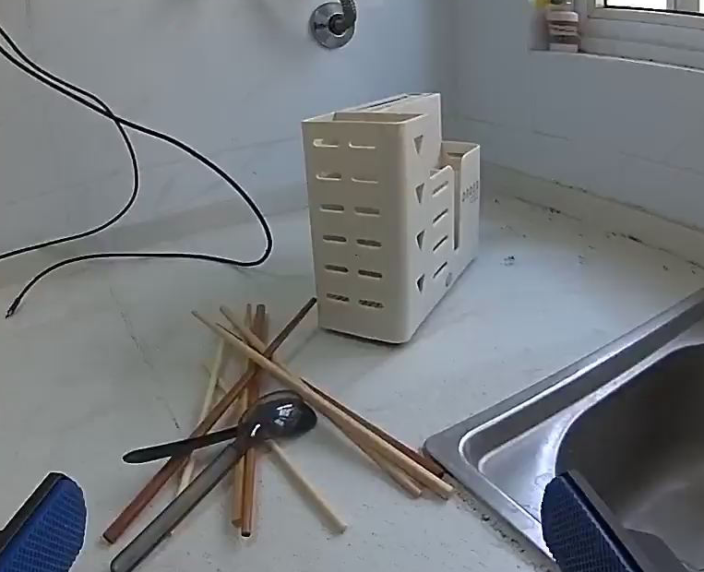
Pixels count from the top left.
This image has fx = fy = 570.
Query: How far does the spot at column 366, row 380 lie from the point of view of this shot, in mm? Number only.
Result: 395
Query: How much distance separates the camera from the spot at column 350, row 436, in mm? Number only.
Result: 330
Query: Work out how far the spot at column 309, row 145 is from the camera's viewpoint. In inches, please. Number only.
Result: 15.5
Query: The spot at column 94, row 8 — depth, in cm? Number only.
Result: 54.3
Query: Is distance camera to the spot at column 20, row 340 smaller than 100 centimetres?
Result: yes
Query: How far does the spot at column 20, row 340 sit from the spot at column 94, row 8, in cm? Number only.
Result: 37.9
